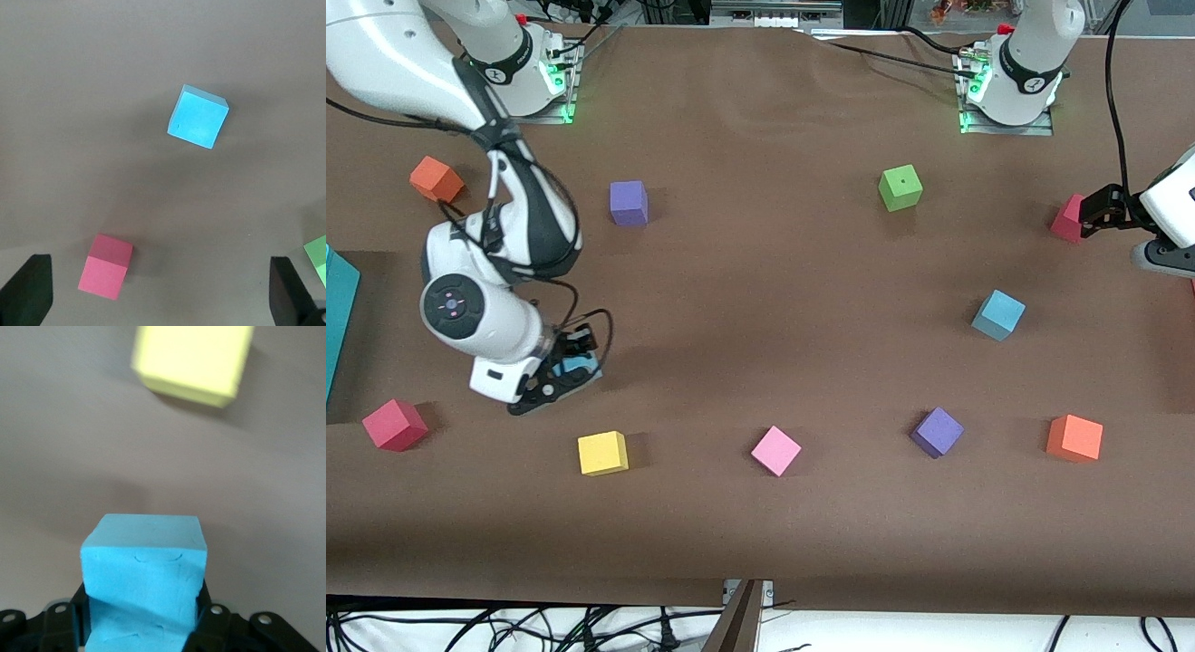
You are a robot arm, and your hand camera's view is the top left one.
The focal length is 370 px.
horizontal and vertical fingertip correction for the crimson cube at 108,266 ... 10.1 centimetres to the left and 17.1 centimetres down
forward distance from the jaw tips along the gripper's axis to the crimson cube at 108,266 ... 34.8 centimetres
